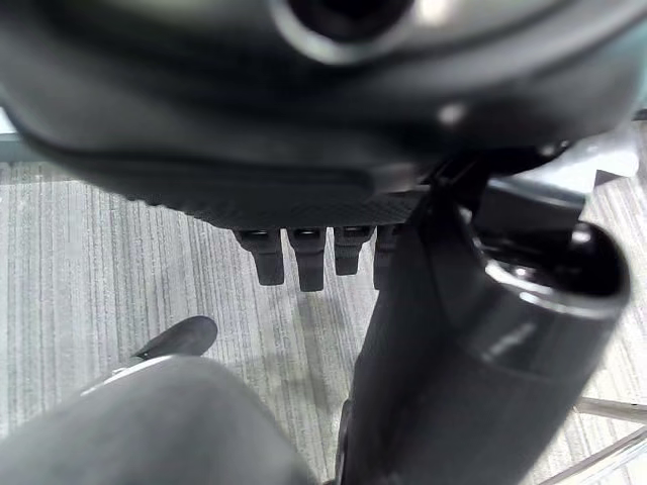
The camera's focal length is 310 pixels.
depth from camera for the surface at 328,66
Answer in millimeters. Looks like 46 mm.
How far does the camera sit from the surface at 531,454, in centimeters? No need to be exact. Depth: 6 cm.
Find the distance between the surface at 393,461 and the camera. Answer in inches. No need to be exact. Approximately 3 in.
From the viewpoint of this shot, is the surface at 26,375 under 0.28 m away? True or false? false
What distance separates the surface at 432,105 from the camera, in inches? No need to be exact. 2 in, roughly.
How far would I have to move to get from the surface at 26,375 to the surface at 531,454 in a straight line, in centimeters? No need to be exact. Close to 69 cm.
